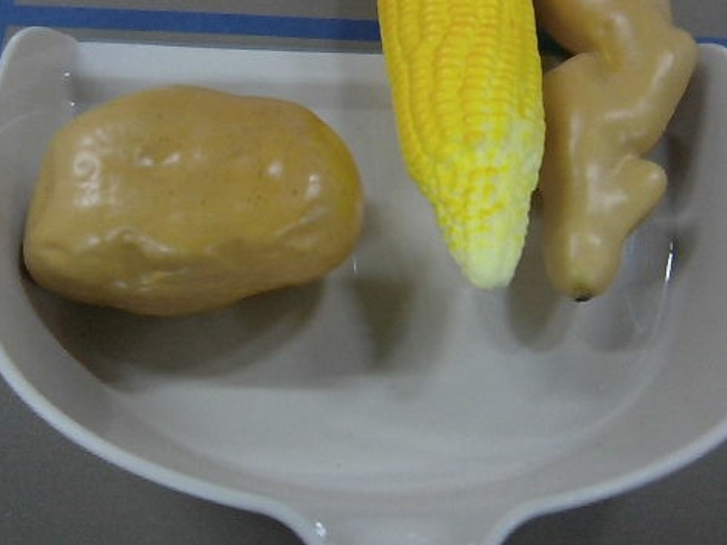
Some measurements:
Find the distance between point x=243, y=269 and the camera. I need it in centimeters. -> 19.2 centimeters.
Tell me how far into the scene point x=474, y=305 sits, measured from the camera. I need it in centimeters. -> 22.8 centimeters.
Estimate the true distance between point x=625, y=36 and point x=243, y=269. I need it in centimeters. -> 13.1 centimeters.
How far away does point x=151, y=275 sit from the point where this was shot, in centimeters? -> 19.0 centimeters.
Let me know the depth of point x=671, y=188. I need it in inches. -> 9.7 inches.
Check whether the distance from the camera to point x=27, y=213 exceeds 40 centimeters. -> No.
